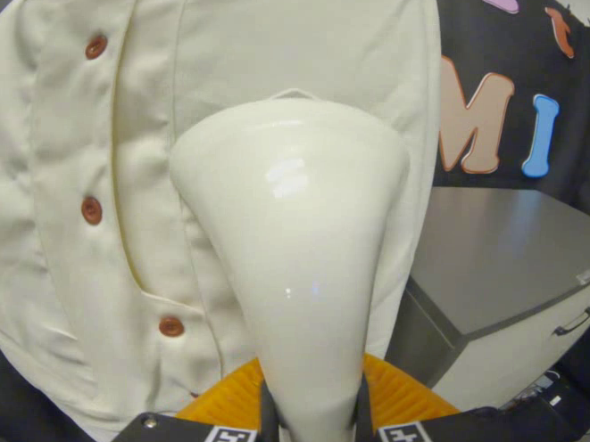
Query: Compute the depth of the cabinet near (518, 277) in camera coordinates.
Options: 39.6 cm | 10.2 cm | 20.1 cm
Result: 20.1 cm
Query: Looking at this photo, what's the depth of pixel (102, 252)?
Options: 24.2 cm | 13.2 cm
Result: 13.2 cm
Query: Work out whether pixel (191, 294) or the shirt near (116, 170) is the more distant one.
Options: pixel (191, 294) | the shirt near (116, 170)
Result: pixel (191, 294)
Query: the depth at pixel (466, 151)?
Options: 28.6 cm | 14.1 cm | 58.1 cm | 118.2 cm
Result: 58.1 cm
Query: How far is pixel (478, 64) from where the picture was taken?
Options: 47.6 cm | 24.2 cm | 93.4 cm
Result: 47.6 cm
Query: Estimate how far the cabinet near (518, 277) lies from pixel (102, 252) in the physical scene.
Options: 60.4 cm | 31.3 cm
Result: 31.3 cm
